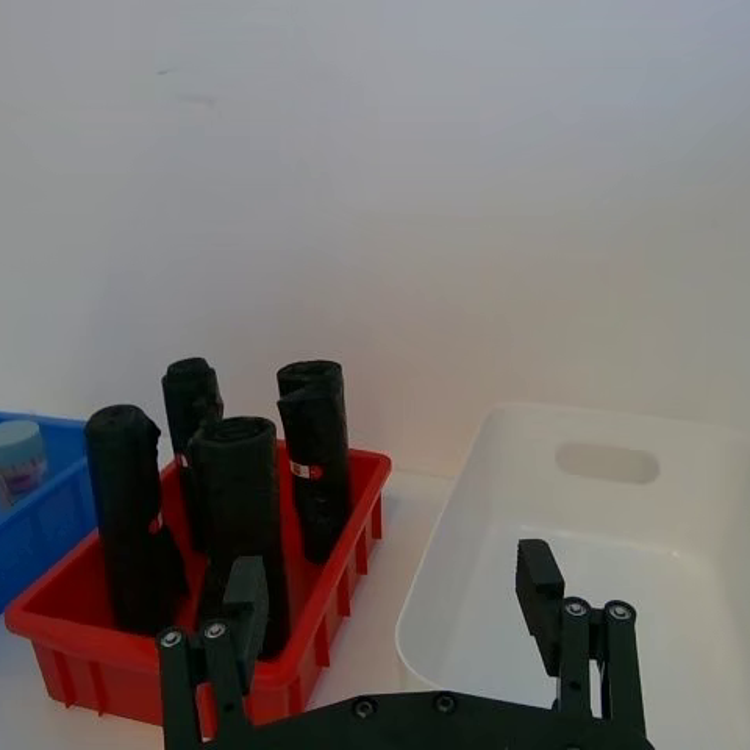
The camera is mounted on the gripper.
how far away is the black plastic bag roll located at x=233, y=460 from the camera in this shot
34.5 cm.

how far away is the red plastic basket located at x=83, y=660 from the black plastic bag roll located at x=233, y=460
14.1 cm.

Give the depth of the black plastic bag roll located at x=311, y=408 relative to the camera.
42.9 cm.

